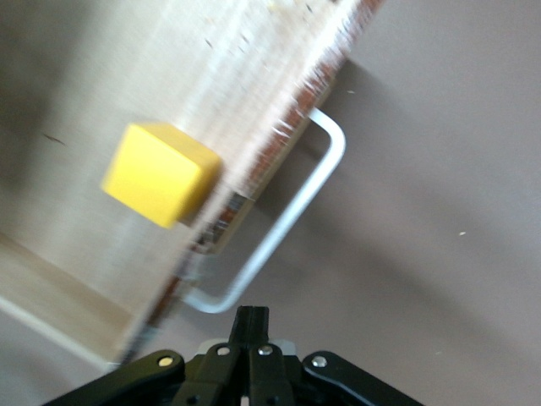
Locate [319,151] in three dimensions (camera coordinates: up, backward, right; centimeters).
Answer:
(5.8, -34.9, 4.9)

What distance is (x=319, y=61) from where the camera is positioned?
0.159 metres

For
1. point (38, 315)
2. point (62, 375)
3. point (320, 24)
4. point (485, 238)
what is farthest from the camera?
point (62, 375)

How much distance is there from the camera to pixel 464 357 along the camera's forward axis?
14.98 inches

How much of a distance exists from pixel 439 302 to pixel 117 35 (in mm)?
401

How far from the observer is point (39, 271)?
26.7 centimetres

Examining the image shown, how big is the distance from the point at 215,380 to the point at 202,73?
20.1 cm

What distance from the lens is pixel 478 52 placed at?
0.305m

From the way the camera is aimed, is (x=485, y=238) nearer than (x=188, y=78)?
No

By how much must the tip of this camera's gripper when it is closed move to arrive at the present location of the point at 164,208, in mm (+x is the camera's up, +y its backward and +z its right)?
(61, -43, -59)

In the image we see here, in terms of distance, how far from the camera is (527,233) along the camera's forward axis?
0.336 metres

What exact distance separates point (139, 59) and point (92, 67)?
0.035 meters

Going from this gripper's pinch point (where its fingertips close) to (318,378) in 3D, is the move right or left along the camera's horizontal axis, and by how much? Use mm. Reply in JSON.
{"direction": "right", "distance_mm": 24}

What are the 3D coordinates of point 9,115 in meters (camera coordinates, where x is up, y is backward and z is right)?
(0.068, -0.243, -0.197)

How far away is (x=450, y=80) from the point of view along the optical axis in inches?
12.36

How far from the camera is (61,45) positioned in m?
0.229

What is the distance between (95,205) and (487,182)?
0.369 m

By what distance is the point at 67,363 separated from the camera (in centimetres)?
48.4

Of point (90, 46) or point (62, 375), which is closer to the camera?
point (90, 46)

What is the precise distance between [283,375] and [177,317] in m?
0.360

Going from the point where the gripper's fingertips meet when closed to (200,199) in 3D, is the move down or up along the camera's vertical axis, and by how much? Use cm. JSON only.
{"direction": "up", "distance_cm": 6.8}

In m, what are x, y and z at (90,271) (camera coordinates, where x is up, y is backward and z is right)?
(-0.057, -0.283, -0.159)

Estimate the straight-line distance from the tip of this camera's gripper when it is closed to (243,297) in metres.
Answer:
0.248

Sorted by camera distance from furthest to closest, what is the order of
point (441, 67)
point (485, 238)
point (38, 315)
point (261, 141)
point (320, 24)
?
point (485, 238)
point (441, 67)
point (38, 315)
point (320, 24)
point (261, 141)

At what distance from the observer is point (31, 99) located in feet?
0.787

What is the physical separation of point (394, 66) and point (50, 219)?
340 millimetres
